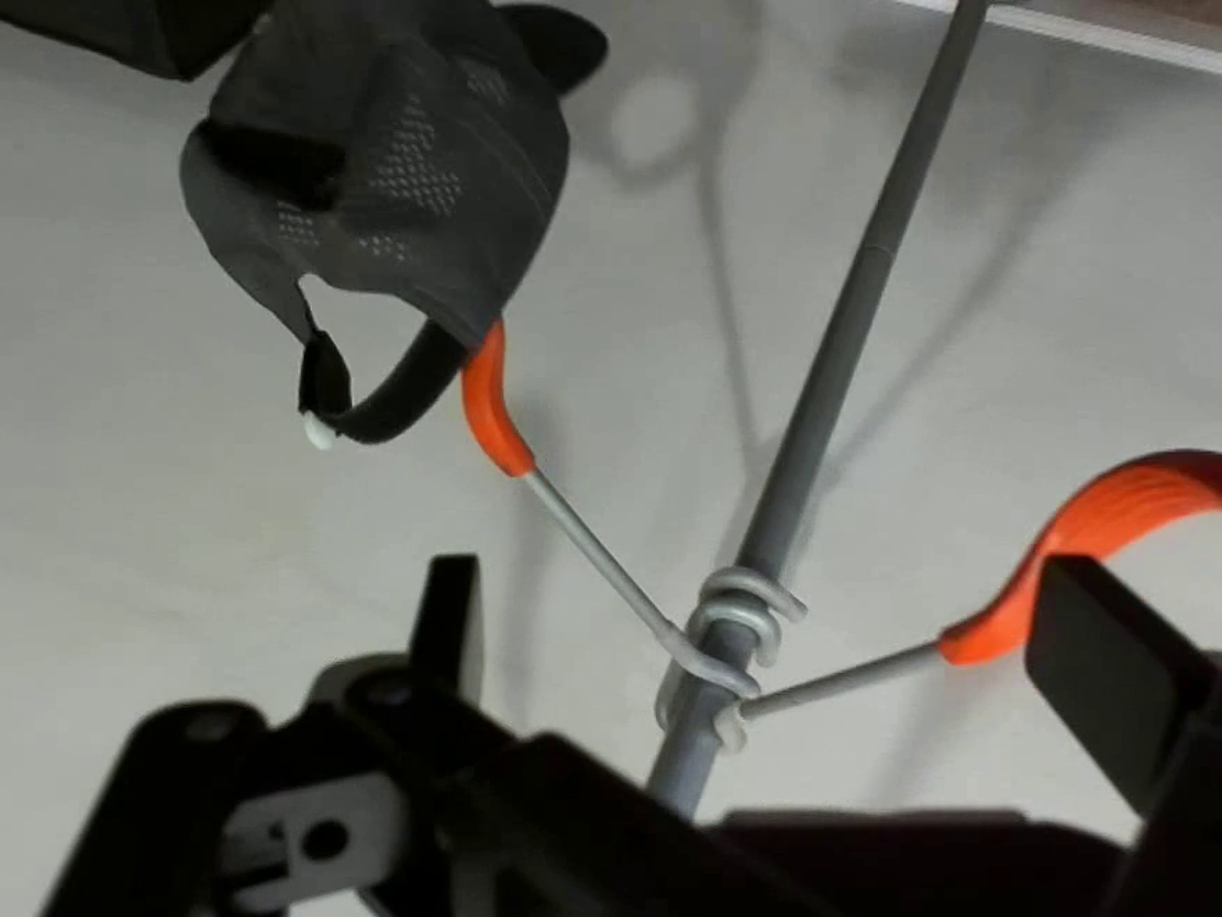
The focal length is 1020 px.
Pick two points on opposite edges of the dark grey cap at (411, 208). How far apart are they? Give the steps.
Physical size ≈ 13.0 cm
Edges: (215, 96), (525, 274)
Apparent size = √((525 − 215)² + (274 − 96)²) = 357 px
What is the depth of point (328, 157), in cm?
32.6
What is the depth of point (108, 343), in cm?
87.6
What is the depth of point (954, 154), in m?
1.06
